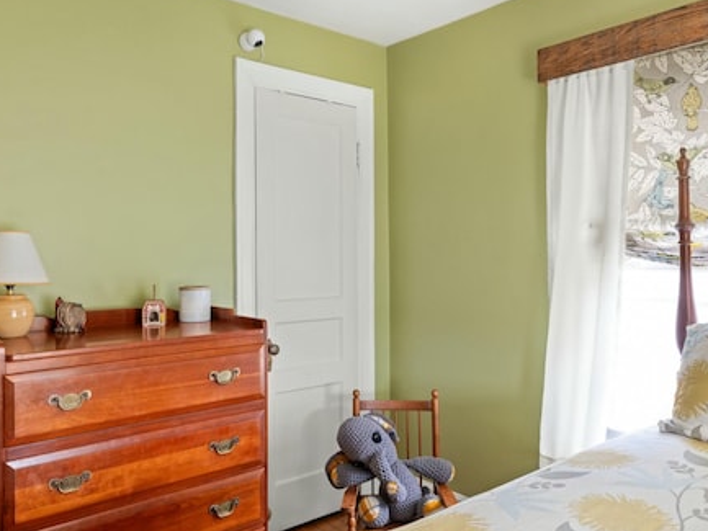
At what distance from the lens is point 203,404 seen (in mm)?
1997

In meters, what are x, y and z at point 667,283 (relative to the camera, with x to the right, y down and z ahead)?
(1.22, 0.07, 2.35)

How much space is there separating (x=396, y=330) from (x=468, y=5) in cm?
171

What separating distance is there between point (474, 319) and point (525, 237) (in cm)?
48

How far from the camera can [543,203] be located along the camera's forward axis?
8.75 ft

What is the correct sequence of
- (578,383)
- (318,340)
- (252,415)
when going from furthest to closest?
(318,340)
(578,383)
(252,415)

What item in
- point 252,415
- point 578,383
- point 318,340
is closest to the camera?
point 252,415

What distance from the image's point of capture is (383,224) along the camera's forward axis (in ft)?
11.0

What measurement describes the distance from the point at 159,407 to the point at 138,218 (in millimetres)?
894

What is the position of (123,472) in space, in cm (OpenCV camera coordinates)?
(-70, 63, 181)

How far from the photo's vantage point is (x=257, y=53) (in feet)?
9.20

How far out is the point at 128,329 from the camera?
2.25m

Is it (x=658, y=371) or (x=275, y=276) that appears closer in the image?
(x=658, y=371)

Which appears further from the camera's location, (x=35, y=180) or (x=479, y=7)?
(x=479, y=7)

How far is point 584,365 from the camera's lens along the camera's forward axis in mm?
2466

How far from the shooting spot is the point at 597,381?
2.44 meters

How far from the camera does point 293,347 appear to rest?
9.72ft

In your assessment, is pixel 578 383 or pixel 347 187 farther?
pixel 347 187

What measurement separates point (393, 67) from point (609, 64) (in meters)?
1.27

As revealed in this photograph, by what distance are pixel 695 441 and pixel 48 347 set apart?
72.8 inches

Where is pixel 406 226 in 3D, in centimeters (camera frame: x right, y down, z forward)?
(28, -22, 328)

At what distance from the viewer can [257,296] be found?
9.23ft

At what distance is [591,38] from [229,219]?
67.6 inches
